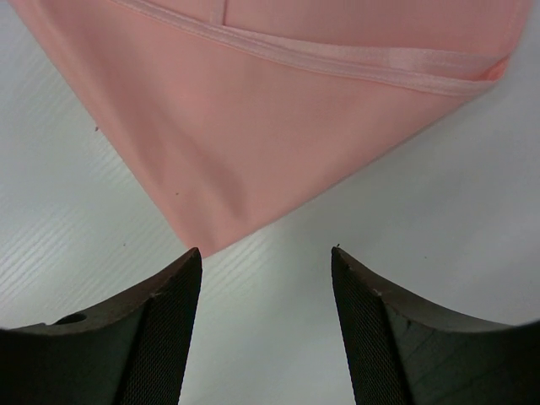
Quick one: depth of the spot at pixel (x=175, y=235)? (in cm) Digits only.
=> 23.2
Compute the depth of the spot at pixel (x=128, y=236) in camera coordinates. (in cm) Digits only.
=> 23.6
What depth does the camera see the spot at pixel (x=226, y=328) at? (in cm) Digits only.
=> 24.7
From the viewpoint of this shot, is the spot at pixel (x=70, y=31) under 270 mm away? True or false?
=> true
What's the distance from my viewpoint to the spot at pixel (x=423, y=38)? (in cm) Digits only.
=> 18.7
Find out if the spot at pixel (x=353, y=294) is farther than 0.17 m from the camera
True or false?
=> false
